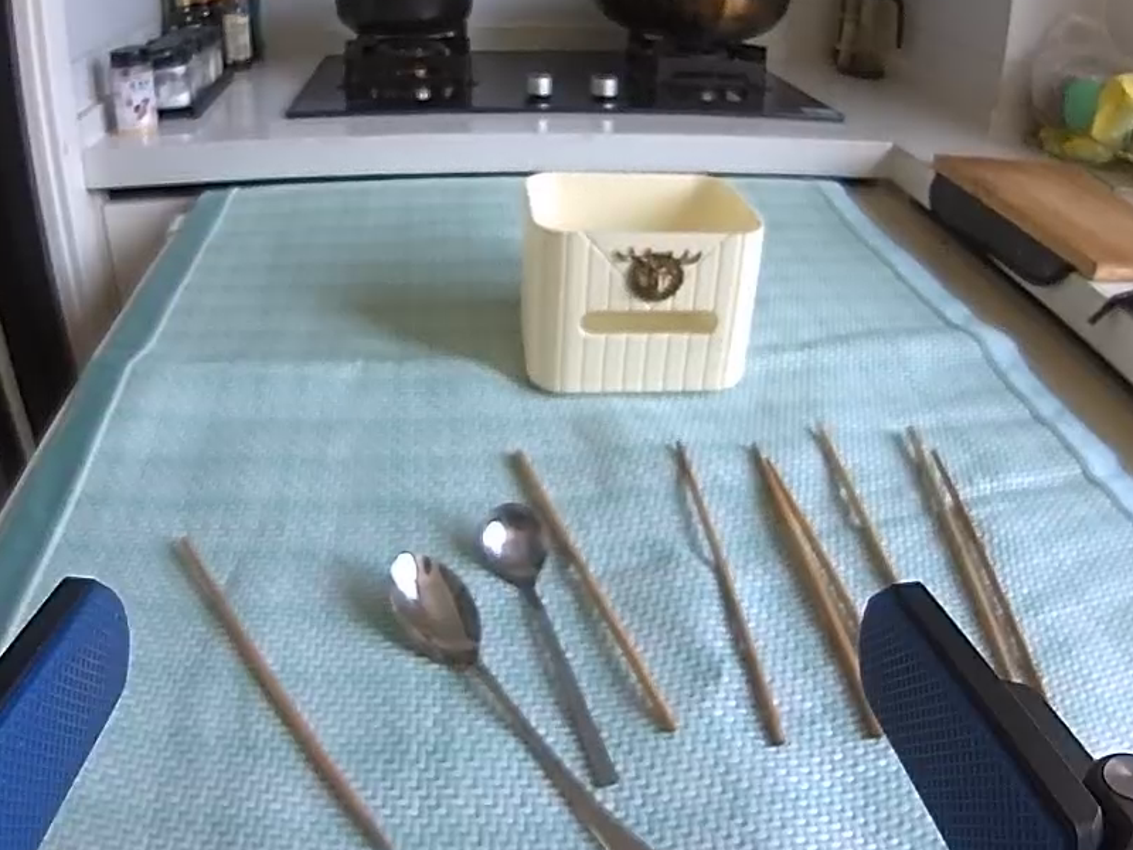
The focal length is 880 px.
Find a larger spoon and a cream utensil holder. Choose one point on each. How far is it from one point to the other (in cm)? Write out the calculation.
Larger spoon: pixel (436, 612), depth ≈ 42.4 cm
Cream utensil holder: pixel (640, 267), depth ≈ 58.5 cm
Offset in the image plane ≈ 22.6 cm
Depth offset = 58.5 - 42.4 = 16.1 cm
Total distance = √(offset in the image plane² + depth offset²) = √(22.6² + 16.1²) = 27.7 cm
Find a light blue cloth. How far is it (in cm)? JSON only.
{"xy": [310, 394], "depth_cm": 63.5}
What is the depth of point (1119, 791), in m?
0.060
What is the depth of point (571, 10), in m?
1.517
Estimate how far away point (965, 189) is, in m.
0.870
